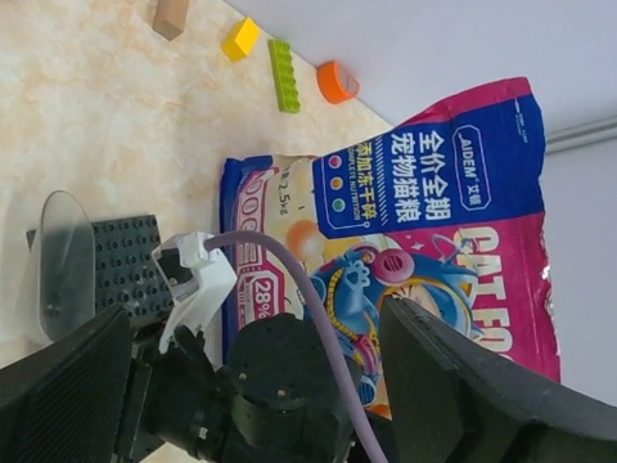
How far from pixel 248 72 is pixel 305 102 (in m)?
0.11

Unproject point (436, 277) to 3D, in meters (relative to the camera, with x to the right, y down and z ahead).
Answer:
(0.105, 0.038, 0.471)

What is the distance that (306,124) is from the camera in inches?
30.40

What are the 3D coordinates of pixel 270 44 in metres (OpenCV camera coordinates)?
(-0.052, -0.246, 0.732)

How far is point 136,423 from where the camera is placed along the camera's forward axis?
0.34 metres

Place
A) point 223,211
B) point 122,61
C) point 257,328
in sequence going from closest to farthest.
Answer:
1. point 257,328
2. point 122,61
3. point 223,211

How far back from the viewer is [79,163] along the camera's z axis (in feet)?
1.60

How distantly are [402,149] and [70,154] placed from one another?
296mm

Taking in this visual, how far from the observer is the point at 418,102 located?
904 mm

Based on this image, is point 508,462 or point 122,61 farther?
point 122,61

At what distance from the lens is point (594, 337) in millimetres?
883

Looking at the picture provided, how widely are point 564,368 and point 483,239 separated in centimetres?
55.1

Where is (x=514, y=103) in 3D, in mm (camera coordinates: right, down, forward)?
(165, -103, 464)

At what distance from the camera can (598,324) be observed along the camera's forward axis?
88.4 centimetres

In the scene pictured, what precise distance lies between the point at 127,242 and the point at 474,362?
1.453ft

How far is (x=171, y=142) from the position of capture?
0.58m

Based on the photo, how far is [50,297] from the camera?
0.44 meters

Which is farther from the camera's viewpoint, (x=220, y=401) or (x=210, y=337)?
(x=210, y=337)

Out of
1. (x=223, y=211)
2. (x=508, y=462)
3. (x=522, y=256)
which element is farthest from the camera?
(x=223, y=211)

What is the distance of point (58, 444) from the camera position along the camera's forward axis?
0.09m

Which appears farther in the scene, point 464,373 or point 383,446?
point 383,446

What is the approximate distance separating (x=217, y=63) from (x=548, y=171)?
2.065 feet

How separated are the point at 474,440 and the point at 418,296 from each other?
15.61 inches
